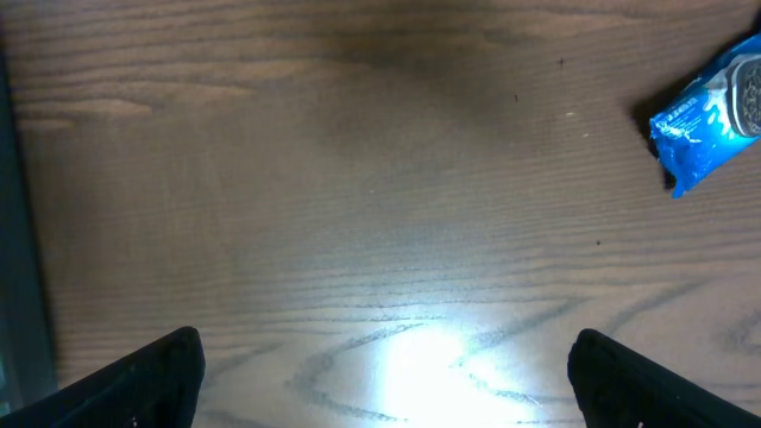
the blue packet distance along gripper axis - 0.166 m
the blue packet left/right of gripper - right
